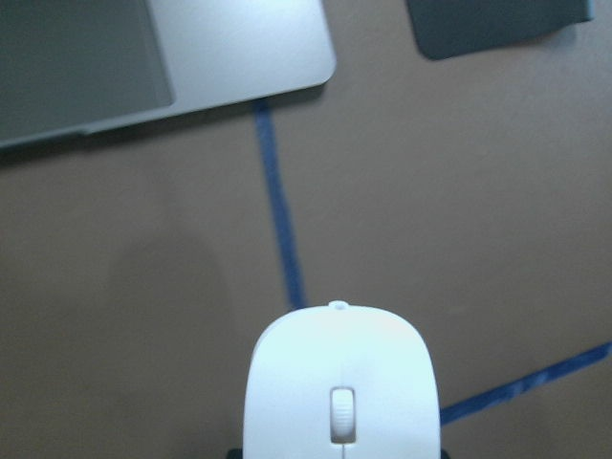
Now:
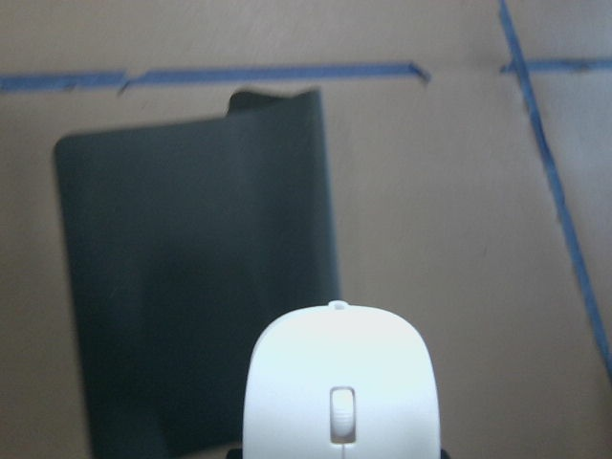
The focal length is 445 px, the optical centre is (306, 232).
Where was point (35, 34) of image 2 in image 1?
out of view
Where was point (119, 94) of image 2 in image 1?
out of view
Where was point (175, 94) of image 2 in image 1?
out of view
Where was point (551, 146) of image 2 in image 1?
out of view
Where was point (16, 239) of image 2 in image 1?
out of view
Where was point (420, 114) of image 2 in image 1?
out of view
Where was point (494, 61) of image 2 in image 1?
out of view
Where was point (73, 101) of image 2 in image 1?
out of view
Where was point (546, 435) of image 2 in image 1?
out of view
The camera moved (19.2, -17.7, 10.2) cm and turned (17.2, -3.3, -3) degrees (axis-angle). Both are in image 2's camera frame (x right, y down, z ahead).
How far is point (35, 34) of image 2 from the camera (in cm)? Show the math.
In image 1: out of view, so can't triangulate
Depth by eye ~ 24.2 cm
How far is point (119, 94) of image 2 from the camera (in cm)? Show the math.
In image 1: out of view, so can't triangulate
Depth by eye ~ 24.4 cm
